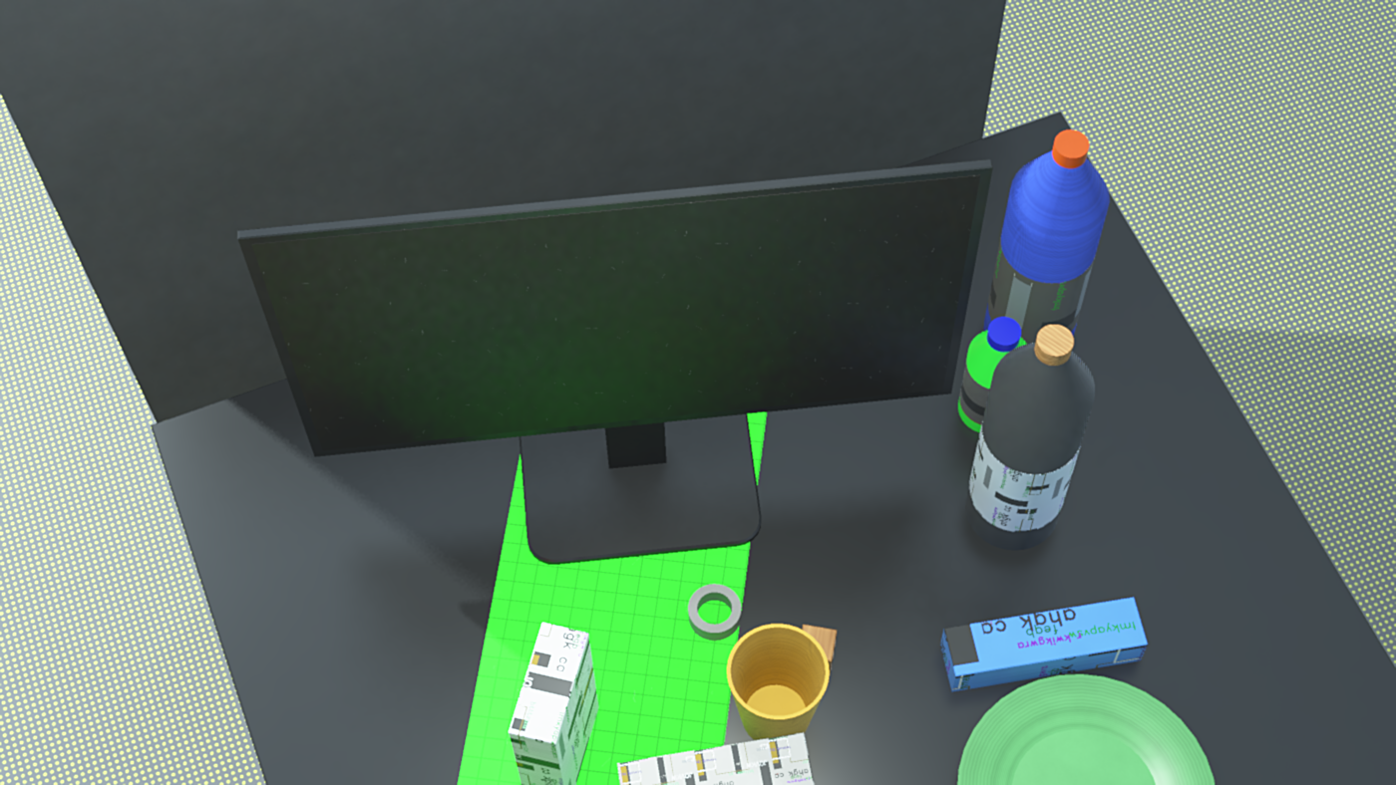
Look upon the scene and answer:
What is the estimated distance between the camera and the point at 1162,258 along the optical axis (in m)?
3.012

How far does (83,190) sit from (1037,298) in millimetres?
890

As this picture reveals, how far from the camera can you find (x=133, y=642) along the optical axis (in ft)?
9.028

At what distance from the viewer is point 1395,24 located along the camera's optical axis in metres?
3.205

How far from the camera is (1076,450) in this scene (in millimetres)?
1915

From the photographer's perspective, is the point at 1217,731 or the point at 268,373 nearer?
the point at 1217,731

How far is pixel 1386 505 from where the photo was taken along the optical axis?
9.269 feet

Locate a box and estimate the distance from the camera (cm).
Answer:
(554, 708), 179.5 cm

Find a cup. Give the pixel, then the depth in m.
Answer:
(777,679), 1.976 m

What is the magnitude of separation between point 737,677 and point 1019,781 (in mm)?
266

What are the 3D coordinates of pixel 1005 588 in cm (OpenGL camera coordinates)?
(28.4, -18.1, -203.2)

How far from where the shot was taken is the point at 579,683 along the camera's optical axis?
1.839 m

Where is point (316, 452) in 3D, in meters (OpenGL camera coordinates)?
(-0.342, -0.054, -1.974)

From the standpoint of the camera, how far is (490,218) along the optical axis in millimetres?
1681

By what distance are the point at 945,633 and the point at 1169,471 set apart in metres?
0.292

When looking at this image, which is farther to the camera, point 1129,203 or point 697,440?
point 1129,203

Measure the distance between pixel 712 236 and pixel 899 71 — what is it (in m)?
0.732

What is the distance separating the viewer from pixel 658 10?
84.50 inches

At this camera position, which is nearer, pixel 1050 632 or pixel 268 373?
pixel 1050 632
